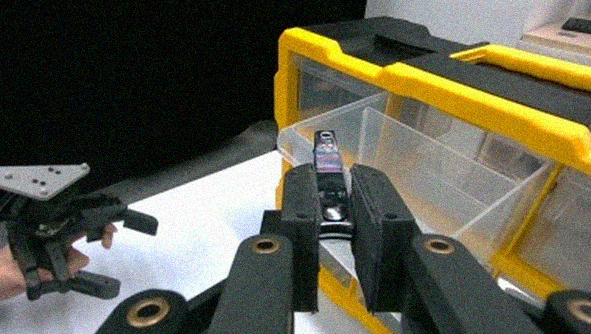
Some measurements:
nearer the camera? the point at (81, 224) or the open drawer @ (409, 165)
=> the open drawer @ (409, 165)
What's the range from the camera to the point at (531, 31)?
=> ~122.6 cm
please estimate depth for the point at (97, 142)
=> ~129.9 cm
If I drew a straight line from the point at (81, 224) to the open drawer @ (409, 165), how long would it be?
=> ~35.2 cm
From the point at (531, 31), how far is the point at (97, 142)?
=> ~167.7 cm
